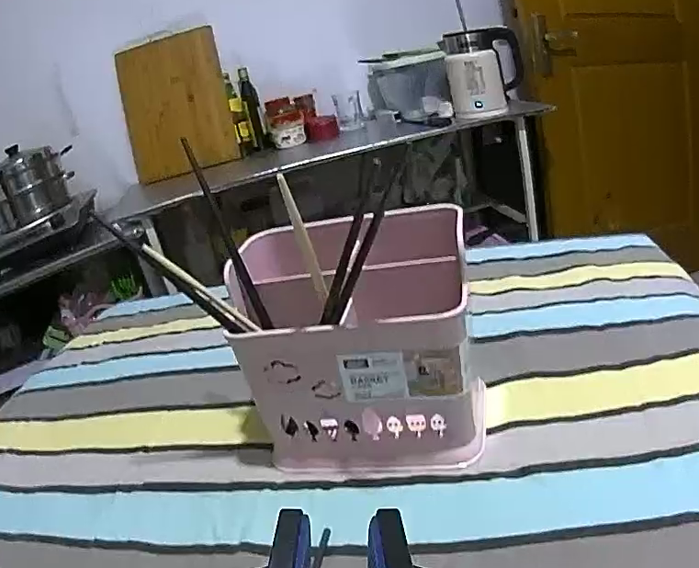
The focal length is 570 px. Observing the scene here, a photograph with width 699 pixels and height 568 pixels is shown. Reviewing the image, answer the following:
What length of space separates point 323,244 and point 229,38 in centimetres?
147.0

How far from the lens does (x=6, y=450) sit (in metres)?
0.462

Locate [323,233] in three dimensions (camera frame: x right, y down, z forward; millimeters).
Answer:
(-18, -35, 392)

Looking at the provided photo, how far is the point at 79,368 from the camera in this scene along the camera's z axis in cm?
59.0

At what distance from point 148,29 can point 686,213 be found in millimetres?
1923

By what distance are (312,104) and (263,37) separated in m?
0.269

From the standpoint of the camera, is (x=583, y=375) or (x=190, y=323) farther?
(x=190, y=323)

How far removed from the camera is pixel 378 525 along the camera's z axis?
0.350ft

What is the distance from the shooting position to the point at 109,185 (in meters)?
1.664

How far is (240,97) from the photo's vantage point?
5.388 ft

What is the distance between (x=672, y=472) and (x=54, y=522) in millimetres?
428

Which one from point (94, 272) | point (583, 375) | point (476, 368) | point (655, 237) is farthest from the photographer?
point (655, 237)

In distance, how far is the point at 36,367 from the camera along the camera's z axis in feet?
4.425

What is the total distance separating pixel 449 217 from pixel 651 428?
0.618ft

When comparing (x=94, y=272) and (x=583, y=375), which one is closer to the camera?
(x=583, y=375)

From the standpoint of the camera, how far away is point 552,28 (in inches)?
57.80

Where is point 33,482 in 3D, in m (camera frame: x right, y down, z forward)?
(-0.271, 0.160, 0.406)

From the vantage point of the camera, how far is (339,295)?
0.305 meters

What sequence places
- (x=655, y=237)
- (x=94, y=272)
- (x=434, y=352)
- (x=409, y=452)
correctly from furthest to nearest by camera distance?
1. (x=655, y=237)
2. (x=94, y=272)
3. (x=409, y=452)
4. (x=434, y=352)

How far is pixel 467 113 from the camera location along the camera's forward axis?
1423 millimetres

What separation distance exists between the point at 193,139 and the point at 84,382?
1.219 meters

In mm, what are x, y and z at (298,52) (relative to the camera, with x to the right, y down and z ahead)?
(-151, -734, 1676)

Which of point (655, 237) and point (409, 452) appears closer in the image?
point (409, 452)
